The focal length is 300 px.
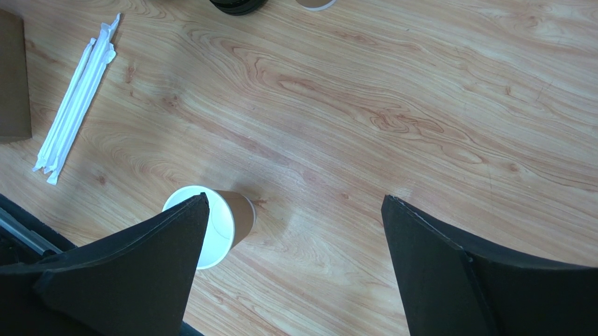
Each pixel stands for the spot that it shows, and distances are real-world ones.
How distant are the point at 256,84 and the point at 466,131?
0.261 meters

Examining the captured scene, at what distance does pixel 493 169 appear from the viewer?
32.7 cm

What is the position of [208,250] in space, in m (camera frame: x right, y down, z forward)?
(-0.090, 0.087, 0.311)

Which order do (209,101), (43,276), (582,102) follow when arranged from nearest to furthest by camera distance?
(43,276) → (582,102) → (209,101)

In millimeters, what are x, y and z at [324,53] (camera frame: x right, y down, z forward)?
(37, -142, 378)

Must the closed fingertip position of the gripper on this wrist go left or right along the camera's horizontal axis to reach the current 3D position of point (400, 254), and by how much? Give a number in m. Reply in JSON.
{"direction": "right", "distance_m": 0.044}

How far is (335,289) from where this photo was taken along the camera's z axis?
370mm

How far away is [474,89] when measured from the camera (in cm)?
33.3

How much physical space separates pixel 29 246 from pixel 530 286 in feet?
2.197

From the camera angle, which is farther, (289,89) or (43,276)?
(289,89)

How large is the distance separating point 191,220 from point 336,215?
10.37 inches

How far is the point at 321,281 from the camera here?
37.4cm

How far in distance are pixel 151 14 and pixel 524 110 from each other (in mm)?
506

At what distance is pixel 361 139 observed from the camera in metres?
0.364

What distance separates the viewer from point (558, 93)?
31.2cm

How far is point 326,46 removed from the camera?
0.377m

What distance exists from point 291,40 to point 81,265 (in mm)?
375

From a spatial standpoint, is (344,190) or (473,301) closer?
(473,301)

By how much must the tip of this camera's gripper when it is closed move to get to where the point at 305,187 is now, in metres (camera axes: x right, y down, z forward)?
(0.014, 0.009, 0.232)

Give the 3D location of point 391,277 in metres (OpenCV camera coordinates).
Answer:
(0.113, 0.130, 0.353)

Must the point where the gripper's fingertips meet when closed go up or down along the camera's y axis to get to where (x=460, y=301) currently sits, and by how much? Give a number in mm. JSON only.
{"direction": "down", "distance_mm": 18}

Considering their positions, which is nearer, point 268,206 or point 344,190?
point 344,190

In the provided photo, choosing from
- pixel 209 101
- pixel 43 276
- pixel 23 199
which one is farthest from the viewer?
pixel 23 199

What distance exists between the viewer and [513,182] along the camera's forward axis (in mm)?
322

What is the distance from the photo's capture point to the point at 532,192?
1.041 feet

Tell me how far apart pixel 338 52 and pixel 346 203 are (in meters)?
0.188

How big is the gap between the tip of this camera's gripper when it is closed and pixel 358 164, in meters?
0.230
